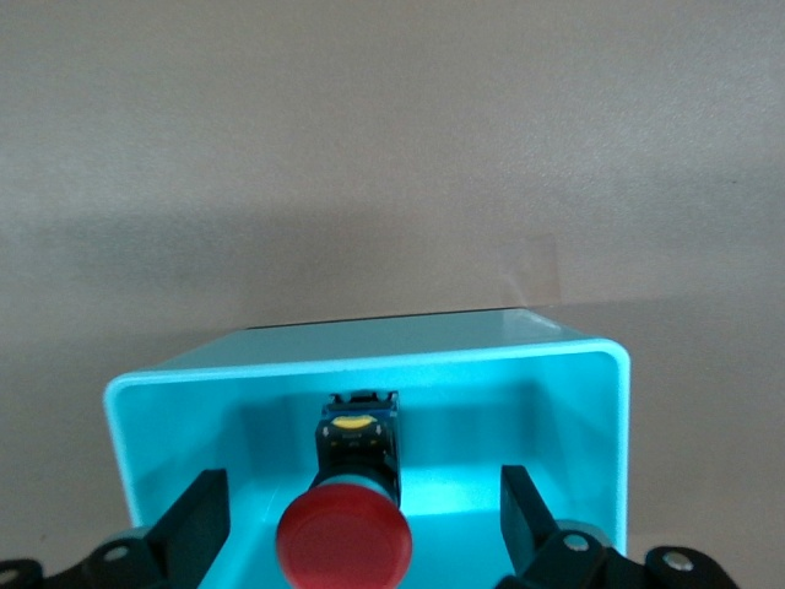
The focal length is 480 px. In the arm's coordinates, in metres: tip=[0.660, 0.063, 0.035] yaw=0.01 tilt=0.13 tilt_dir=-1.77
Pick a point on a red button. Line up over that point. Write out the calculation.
Red button: at (345, 539)
Where the gripper would land: (366, 479)
Gap right in the image ~ -0.002 m
Gap up in the image ~ 0.006 m (as if seen from straight overhead; perspective puts the point's pixel below the landing spot)
Image right, in the arm's axes = (cos(yaw), sin(yaw)) = (cos(0.01), sin(0.01)) = (1.000, 0.010)
Image up, in the arm's axes = (-sin(yaw), cos(yaw)) = (-0.010, 1.000)
Move = gap right * image right + gap up * image up = -0.002 * (1.000, 0.010) + 0.006 * (-0.010, 1.000) = (-0.002, 0.006) m
Goal = tip + move = (0.660, 0.063) + (-0.002, 0.006) = (0.658, 0.069) m
Length of the move = sqrt((-0.002)**2 + 0.006**2) = 0.006 m
Lined up before the move (within 0.02 m)? 0.006 < 0.02, so yes
